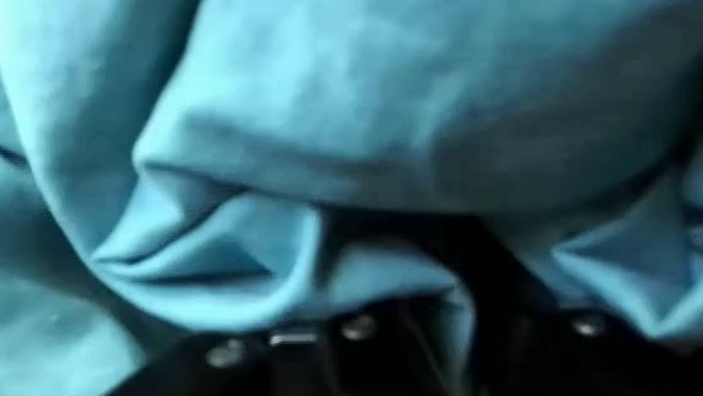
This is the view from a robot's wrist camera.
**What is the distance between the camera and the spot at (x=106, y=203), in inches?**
4.9 inches

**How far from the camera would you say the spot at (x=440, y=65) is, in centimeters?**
10.2 centimeters

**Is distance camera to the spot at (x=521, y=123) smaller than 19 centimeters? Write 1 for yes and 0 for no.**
1

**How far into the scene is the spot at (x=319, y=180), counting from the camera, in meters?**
0.111 meters

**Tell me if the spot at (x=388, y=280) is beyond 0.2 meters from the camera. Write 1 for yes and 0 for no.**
0

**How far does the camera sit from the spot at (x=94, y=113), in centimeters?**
11.7 centimeters

